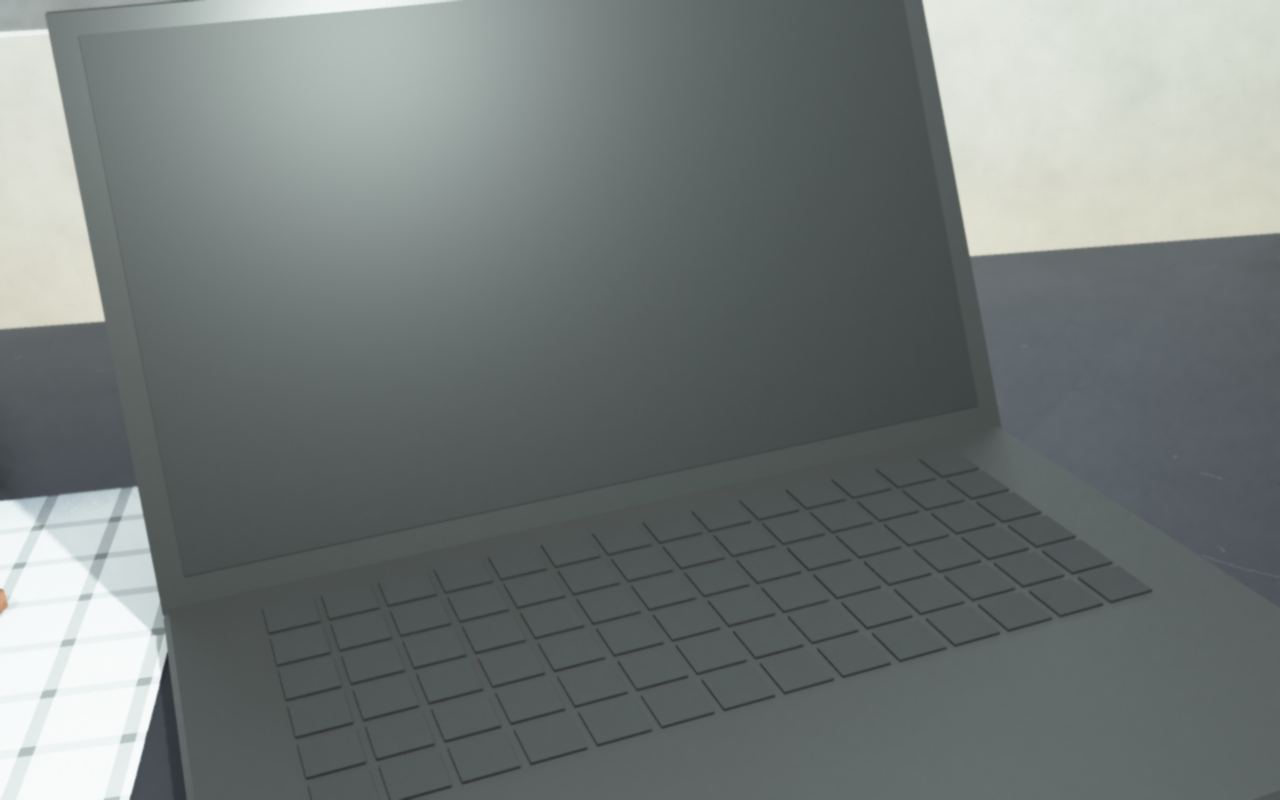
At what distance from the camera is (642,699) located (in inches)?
15.43

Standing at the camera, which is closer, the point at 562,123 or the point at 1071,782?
the point at 1071,782

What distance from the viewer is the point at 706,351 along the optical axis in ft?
1.674

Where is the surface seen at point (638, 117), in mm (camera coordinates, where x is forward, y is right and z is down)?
(506, -1, -105)

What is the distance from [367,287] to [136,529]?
0.467ft

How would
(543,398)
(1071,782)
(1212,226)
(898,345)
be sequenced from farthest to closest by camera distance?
(1212,226), (898,345), (543,398), (1071,782)

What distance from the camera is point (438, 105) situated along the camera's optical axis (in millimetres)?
482

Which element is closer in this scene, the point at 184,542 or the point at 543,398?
the point at 184,542

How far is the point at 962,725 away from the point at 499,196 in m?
0.241

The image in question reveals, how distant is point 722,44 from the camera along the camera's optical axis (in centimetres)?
51.8

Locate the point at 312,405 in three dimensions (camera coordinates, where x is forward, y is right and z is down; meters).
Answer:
(0.464, -0.111, 0.002)

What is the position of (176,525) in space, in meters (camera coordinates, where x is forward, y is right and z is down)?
(0.448, -0.152, 0.041)

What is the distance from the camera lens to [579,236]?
0.496 meters

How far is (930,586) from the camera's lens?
1.440 feet

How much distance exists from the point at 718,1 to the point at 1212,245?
40.8cm

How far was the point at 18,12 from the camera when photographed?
1.897 m

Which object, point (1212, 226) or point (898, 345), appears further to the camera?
point (1212, 226)

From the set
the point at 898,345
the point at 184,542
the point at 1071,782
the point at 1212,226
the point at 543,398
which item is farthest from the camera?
the point at 1212,226

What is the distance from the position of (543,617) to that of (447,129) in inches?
6.94

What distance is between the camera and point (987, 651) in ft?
1.334

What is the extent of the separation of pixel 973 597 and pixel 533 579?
143mm

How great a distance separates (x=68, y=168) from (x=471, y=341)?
446 mm

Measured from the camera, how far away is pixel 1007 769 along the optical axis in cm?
35.8
